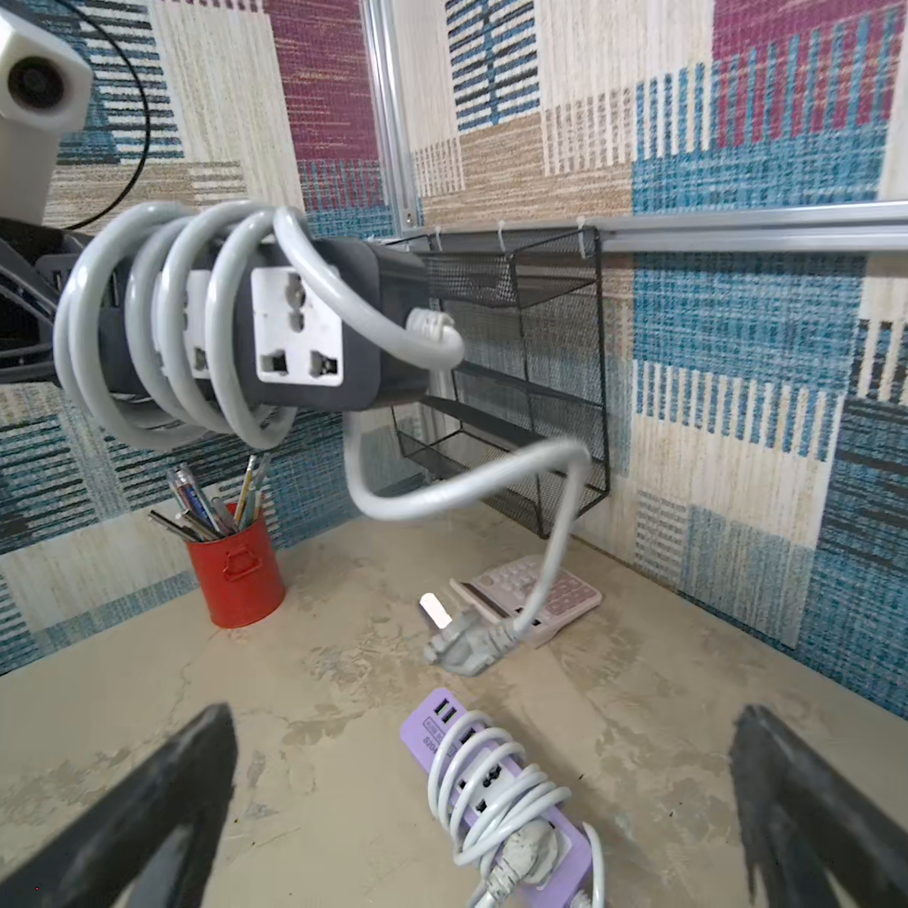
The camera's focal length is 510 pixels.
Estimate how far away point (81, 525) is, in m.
0.672
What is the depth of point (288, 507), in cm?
84.0
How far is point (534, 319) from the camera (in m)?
0.692
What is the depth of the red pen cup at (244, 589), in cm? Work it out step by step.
Physical size: about 11.0 cm
Edges: (227, 538), (255, 621)
Apparent size = sqrt((255 - 227)^2 + (621 - 538)^2) = 88 px
Depth = focal length * physical size / apparent size = 510 * 11.0 / 88 = 63.8 cm
